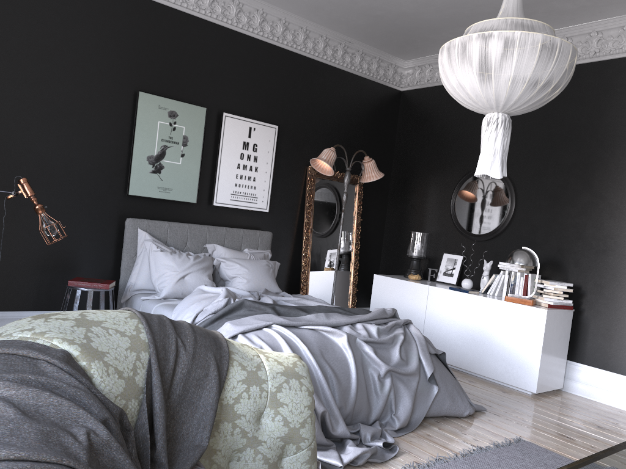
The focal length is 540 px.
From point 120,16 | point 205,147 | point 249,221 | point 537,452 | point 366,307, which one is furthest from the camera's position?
point 366,307

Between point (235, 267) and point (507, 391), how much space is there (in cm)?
306

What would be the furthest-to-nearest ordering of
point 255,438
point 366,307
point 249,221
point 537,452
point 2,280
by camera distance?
point 366,307 → point 249,221 → point 2,280 → point 537,452 → point 255,438

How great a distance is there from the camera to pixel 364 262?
7794mm

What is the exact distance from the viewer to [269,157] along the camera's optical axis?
654 cm

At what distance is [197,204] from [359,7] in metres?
2.85

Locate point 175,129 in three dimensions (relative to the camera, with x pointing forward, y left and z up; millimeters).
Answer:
(5761, 1459, 1236)

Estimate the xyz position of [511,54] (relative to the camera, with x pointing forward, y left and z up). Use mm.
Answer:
(2874, -1055, 1015)

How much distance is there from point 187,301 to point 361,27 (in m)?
4.09

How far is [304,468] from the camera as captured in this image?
6.28 feet

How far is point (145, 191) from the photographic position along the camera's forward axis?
18.5ft

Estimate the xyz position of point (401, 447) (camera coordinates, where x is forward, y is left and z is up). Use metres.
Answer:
(3.72, -0.61, -1.39)

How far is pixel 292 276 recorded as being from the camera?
7010 millimetres

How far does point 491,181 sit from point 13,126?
204 inches

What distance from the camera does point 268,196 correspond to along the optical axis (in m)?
6.59

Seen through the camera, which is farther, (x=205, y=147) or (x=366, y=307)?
(x=366, y=307)

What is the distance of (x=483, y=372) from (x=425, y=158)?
3.07 metres

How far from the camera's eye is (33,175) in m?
5.01

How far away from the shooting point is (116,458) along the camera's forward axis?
3.59 ft

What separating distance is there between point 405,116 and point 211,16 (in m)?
3.16

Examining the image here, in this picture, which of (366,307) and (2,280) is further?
(366,307)

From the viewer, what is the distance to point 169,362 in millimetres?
1588

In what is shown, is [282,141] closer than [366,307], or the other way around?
[282,141]
